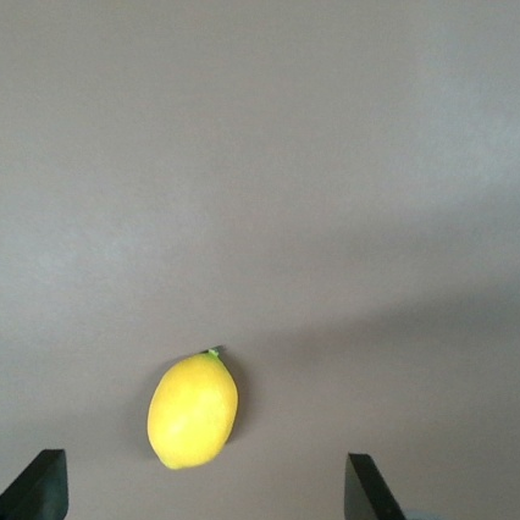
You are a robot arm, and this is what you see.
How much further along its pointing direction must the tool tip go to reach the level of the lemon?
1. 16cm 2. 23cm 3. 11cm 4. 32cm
1
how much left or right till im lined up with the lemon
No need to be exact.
2cm to the left.
